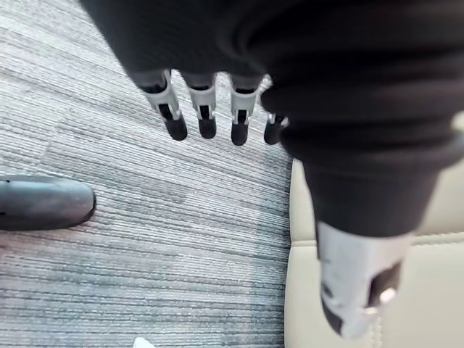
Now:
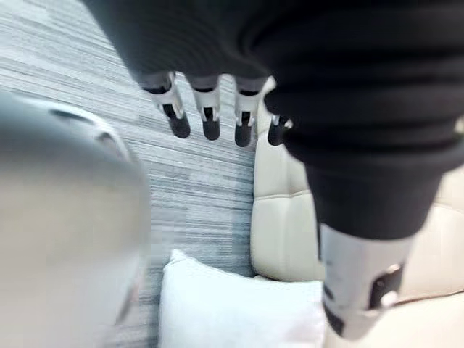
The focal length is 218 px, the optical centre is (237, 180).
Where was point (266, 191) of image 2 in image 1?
hidden
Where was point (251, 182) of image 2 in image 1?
[284, 215]
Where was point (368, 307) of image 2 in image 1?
on the gripper
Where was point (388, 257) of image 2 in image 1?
on the gripper
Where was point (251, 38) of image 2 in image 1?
on the gripper
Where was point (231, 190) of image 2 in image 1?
[253, 226]
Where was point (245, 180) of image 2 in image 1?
[275, 211]
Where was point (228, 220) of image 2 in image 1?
[246, 279]
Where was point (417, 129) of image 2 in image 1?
on the gripper
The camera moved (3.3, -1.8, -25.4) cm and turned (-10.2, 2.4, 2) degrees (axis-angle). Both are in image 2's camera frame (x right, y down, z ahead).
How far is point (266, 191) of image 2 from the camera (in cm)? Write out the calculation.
Match in image 1: hidden, so can't triangulate
Depth by eye ≈ 58.6 cm
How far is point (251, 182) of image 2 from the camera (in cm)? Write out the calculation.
Match in image 1: (284, 215)
Lens distortion: small
Without the rotation = (284, 215) rotated by (10.2, -2.4, -2) degrees = (275, 174)
Disparity in x = 275 − 251 = 24 px
Pixels from centre = 275 − 237 = 38 px
Depth = (focal length × move right − pixels from centre × move ahead) ÷ disparity = (218 × 3.3 − 38 × (-25.4)) ÷ 24 = (719.4 − (-965.2)) ÷ 24 = 1684.6 ÷ 24 = 70.2 cm
